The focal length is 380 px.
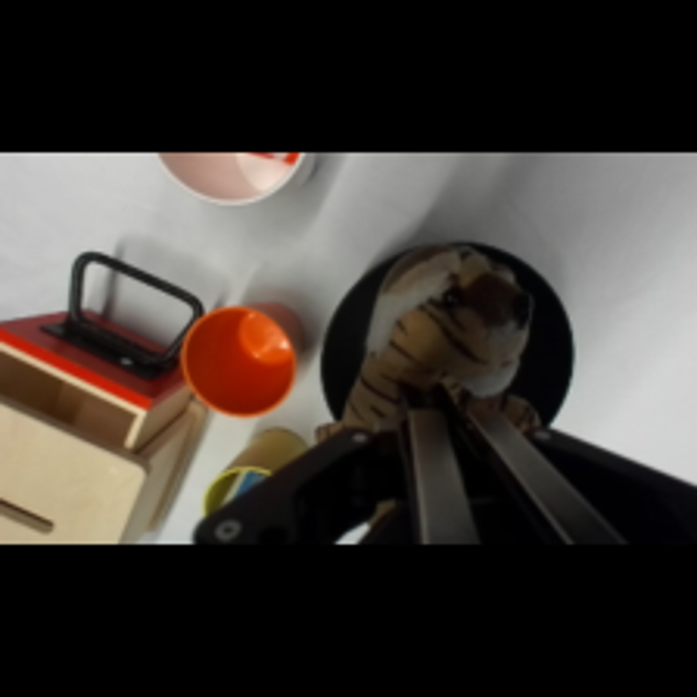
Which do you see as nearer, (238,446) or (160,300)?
(160,300)

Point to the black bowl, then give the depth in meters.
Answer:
(555,346), 0.272 meters

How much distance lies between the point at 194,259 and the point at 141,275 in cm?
4.8

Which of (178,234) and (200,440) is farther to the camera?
(200,440)

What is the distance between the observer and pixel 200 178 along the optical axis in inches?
9.09

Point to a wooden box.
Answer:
(70, 458)

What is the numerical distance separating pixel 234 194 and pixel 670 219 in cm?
32.7

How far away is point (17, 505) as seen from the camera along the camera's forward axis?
270 millimetres

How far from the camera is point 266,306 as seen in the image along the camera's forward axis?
0.944 feet

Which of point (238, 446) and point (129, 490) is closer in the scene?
point (129, 490)

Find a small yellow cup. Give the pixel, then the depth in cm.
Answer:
[259, 458], 29.8 cm

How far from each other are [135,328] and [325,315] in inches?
6.77

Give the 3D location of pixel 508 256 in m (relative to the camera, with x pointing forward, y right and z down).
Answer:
(0.246, 0.104, -0.063)

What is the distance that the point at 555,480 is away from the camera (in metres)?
0.08

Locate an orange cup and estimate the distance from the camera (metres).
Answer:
[238, 359], 0.321 metres

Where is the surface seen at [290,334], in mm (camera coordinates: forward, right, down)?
(268, -42, -13)

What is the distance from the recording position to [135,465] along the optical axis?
25.6cm

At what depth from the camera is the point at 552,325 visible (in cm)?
26.8

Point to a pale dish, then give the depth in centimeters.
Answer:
[234,169], 29.0 centimeters

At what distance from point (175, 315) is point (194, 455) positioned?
5.47 inches

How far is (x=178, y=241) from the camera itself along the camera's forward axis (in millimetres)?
317

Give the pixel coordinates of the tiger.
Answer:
[449, 328]

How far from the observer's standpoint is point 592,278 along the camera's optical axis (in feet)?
1.00
